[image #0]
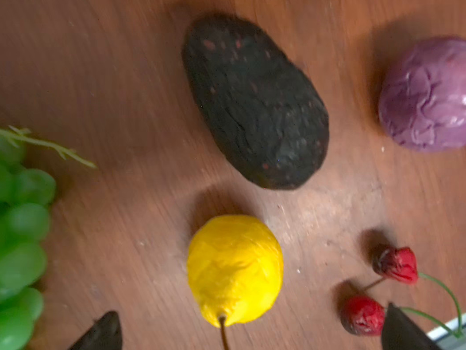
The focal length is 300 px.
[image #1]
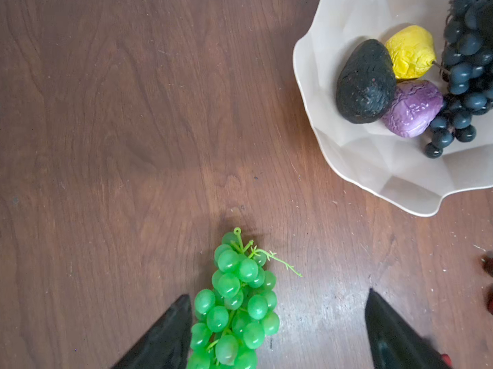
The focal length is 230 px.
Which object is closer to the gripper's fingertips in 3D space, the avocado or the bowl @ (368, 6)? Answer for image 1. avocado
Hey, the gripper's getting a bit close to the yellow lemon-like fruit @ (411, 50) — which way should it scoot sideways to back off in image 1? left
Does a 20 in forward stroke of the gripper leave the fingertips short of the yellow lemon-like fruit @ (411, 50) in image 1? no
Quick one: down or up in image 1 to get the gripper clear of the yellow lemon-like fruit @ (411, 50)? down
